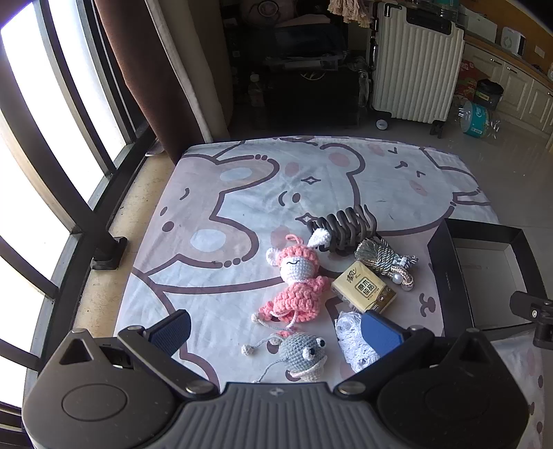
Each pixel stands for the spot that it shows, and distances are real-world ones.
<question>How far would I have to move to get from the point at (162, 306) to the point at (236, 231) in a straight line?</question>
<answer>16.9 centimetres</answer>
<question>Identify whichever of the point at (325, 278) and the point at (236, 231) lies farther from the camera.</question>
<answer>The point at (236, 231)</answer>
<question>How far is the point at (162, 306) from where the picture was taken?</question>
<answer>35.5 centimetres</answer>
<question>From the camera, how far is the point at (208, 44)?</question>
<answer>48.1 centimetres</answer>
